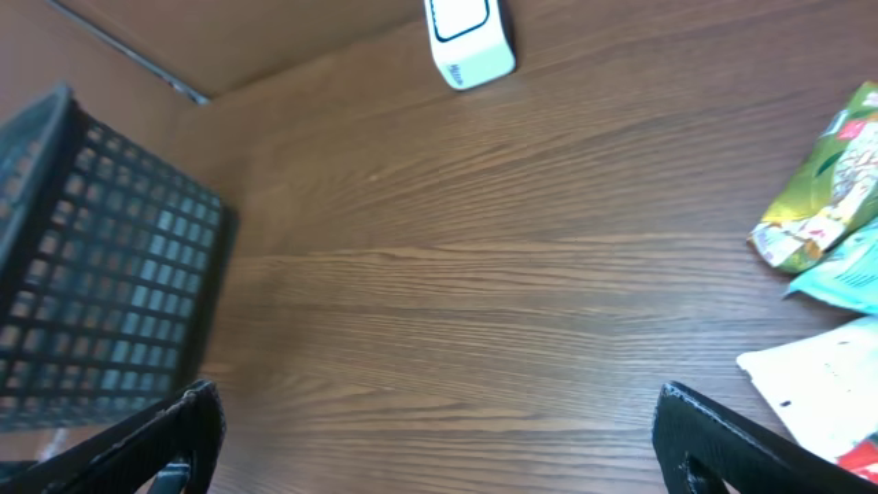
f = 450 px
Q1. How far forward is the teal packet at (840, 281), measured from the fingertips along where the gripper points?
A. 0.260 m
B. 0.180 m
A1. B

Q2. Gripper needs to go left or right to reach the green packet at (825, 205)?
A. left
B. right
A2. B

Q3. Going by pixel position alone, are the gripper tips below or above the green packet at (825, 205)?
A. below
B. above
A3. A

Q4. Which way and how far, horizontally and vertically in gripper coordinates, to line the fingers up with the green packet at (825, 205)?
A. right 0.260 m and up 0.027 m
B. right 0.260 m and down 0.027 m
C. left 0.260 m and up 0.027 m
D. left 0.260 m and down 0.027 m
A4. B

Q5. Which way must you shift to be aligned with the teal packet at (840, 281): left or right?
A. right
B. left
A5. A

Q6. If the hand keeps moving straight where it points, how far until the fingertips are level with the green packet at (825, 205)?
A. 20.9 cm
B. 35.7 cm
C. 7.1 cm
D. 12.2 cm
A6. A

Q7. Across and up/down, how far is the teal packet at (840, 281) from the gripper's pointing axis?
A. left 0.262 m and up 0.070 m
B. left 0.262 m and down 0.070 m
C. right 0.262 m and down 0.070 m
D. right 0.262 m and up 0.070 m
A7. C

